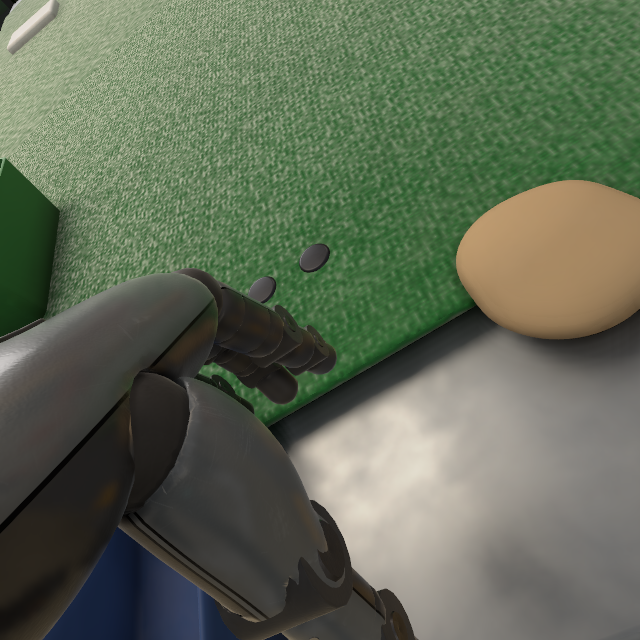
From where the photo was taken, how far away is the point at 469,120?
1.435 ft

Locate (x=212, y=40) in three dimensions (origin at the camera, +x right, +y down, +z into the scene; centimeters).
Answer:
(-18.8, -49.0, 84.2)

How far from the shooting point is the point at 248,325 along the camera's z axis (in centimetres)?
15.1

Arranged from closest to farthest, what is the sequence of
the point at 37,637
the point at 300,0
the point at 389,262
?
the point at 37,637
the point at 389,262
the point at 300,0

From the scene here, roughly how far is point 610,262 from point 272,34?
25.48 inches

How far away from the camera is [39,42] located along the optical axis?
1588 millimetres

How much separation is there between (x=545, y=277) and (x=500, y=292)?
0.029 meters

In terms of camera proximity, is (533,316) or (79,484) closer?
(79,484)

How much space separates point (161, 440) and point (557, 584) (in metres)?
0.281

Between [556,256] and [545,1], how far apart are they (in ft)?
1.053

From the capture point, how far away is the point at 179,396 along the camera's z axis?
8.8 cm

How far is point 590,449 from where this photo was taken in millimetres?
296

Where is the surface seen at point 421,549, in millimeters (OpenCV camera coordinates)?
(66, 150, 315)

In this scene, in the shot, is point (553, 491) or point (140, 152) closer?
point (553, 491)

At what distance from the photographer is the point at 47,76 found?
130.3 cm

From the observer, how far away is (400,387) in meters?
0.379

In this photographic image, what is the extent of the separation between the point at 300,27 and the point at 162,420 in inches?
29.90

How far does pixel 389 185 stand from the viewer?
447 mm

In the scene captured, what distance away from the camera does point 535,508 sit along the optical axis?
29.5cm

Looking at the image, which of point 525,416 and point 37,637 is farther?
point 525,416

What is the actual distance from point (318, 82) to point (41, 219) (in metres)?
0.471

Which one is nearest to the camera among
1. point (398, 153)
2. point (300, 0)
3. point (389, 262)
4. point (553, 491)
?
point (553, 491)

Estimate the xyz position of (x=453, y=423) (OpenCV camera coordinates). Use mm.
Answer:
(96, 74, 345)
